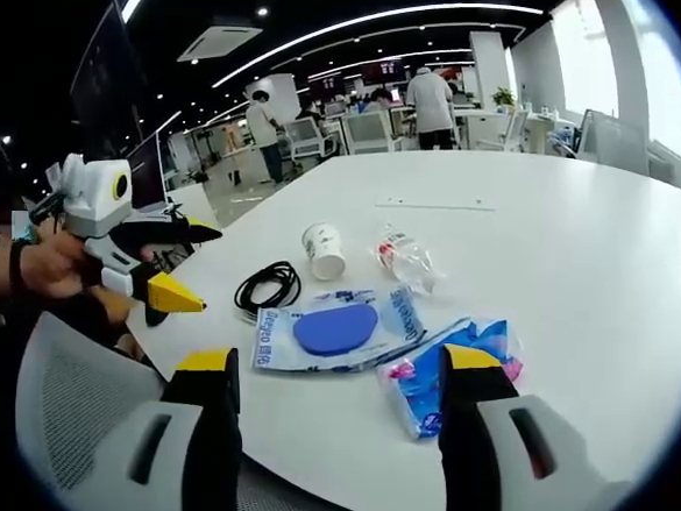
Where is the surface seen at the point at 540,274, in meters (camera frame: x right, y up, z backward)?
(0.303, -0.032, -0.281)

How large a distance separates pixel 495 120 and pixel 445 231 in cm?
265.1

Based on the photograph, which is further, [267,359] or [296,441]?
[267,359]

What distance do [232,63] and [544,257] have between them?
18.450 ft

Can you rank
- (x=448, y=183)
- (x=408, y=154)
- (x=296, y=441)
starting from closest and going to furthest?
(x=296, y=441)
(x=448, y=183)
(x=408, y=154)

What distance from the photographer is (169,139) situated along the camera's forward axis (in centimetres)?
411.0

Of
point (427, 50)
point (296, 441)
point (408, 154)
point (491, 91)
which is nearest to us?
point (296, 441)

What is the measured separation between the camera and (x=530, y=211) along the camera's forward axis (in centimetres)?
42.0

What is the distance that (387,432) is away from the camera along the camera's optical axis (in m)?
0.18

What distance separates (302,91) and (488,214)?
19.348 feet

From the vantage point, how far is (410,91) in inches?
81.48

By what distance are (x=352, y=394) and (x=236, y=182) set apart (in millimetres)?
4944

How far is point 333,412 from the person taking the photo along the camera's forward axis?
214mm

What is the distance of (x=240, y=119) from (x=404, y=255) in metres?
5.63

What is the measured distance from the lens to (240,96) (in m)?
4.46

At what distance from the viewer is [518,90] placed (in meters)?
3.09

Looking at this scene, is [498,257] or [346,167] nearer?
[498,257]

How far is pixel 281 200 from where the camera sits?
804 mm

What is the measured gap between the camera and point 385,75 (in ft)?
8.14

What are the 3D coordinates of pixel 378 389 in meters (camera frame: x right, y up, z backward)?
(0.040, -0.139, -0.227)

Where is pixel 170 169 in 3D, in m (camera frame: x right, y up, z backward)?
(-3.754, 1.874, -4.254)

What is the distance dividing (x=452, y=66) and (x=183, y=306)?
616.7cm

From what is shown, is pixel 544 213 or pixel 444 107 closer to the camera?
pixel 544 213
